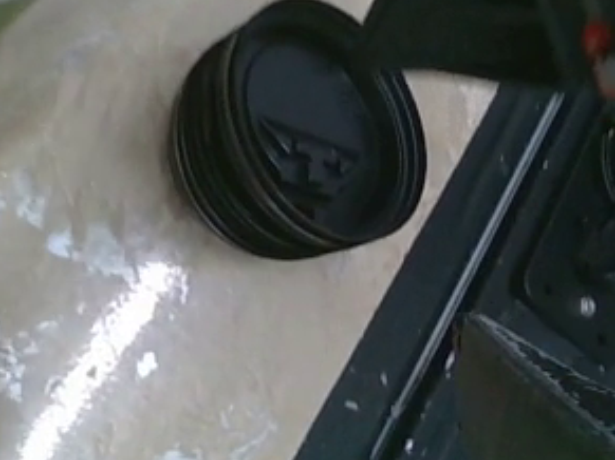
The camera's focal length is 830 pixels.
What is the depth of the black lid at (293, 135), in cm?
29.3
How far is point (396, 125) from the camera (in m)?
0.321
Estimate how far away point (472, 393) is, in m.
0.133
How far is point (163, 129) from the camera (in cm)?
32.1
